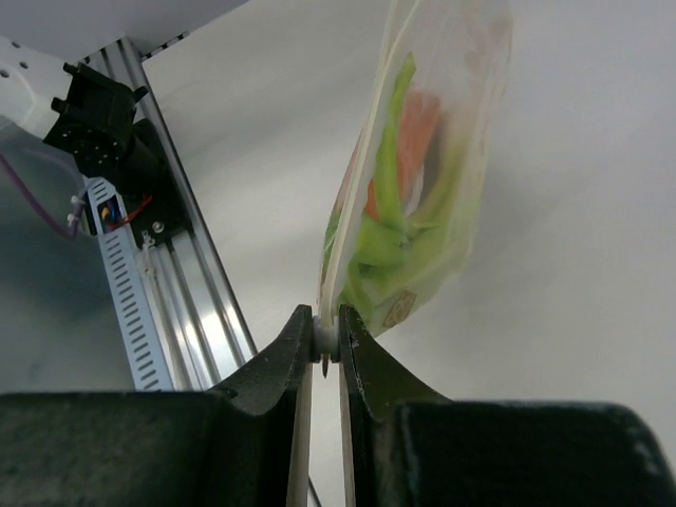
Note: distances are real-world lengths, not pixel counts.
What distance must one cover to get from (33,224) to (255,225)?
1.078 ft

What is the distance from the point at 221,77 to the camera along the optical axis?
58.3cm

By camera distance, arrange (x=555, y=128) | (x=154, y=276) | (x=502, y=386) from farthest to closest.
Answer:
(x=154, y=276)
(x=555, y=128)
(x=502, y=386)

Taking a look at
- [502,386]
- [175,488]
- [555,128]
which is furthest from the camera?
[555,128]

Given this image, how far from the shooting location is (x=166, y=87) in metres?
0.603

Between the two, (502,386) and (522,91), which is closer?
(502,386)

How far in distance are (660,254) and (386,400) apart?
40.5 cm

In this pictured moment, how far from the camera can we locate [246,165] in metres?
0.511

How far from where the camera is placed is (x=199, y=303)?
45.2cm

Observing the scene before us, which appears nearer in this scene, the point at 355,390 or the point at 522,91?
the point at 355,390

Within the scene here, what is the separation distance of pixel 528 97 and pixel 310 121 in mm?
253

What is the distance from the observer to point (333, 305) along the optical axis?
0.144 m

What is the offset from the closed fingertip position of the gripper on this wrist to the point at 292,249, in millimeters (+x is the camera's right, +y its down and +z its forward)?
(-46, -28, 302)

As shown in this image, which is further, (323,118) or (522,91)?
(323,118)

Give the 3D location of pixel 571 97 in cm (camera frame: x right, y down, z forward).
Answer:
(25.3, -17.2, 44.2)

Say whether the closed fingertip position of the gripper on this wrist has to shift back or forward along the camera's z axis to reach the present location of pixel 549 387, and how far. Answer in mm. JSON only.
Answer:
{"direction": "forward", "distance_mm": 195}

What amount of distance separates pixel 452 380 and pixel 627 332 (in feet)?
0.499

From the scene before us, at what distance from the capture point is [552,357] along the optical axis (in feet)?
1.155

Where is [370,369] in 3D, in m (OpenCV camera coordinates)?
(0.007, 0.024, 0.089)

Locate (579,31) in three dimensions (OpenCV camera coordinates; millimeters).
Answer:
(279, -261, 472)

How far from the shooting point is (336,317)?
0.141 metres

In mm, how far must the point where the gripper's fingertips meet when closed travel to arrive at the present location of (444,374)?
253

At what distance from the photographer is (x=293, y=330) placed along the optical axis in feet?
0.379

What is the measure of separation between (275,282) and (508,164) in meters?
0.274

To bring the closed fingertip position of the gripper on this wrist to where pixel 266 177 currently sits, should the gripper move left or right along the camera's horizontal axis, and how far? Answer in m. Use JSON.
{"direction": "left", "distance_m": 0.082}

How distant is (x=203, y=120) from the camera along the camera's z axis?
558 millimetres

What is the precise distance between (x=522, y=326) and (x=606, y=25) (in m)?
0.369
